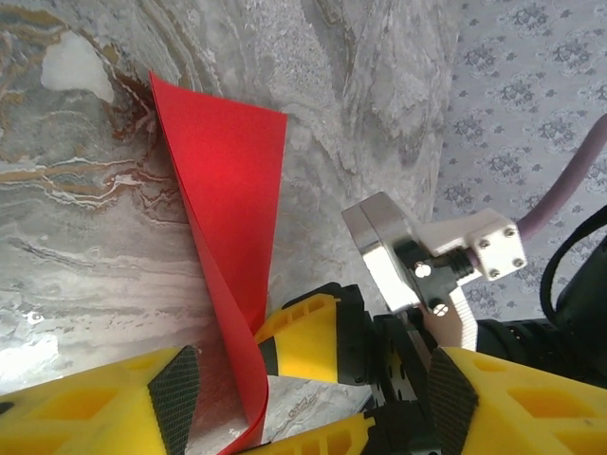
**Question:** Which horizontal and vertical shift centers the end effector on the red paper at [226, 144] (mm)?
**Answer:** 40 mm left, then 33 mm up

**Question:** What is the projected distance from the fingertips to the red paper along the approach direction (mm)?
**Answer:** 99 mm

